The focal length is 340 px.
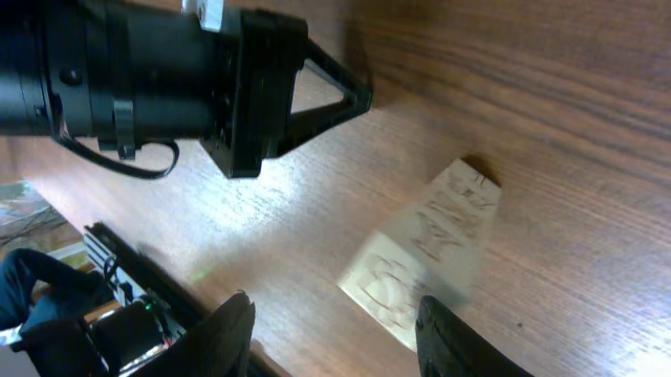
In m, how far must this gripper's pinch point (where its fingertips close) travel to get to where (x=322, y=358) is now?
0.253

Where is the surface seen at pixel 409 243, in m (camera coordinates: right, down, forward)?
(0.025, 0.018, 0.111)

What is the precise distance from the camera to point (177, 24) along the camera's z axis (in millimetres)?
140

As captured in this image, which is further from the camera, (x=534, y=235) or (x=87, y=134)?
(x=534, y=235)

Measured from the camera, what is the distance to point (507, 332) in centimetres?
21.0

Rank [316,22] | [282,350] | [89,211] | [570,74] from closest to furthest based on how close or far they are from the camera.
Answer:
1. [570,74]
2. [316,22]
3. [282,350]
4. [89,211]

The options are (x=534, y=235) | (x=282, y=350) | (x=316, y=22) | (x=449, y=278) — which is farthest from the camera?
(x=282, y=350)

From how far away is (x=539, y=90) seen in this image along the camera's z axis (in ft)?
0.557

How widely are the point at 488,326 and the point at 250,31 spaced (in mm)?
216

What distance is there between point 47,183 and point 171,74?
0.669 m

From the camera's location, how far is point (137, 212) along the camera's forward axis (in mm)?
446

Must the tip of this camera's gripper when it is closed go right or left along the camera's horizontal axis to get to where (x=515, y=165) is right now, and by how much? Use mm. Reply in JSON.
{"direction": "right", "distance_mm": 100}

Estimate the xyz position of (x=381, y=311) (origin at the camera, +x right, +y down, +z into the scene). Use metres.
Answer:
(0.015, 0.039, 0.106)

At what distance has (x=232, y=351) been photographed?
0.079 m

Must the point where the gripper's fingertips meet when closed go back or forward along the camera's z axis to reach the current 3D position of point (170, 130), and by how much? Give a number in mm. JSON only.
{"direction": "forward", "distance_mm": 53}

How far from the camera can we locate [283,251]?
1.008 feet

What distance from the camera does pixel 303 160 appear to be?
26.7 centimetres

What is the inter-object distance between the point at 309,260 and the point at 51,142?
1.756ft

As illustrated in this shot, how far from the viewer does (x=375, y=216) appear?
0.243m

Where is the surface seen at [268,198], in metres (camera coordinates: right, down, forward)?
(-0.056, 0.010, 0.300)

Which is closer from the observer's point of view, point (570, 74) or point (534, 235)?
point (570, 74)

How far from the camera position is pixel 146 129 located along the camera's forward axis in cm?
14.3

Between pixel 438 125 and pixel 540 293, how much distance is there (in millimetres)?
113

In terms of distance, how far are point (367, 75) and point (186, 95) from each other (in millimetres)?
119

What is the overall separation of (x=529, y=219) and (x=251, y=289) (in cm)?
26.7

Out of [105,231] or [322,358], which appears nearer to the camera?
[322,358]

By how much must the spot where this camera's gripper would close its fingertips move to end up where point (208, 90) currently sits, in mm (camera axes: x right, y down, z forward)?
(-53, -76, 51)
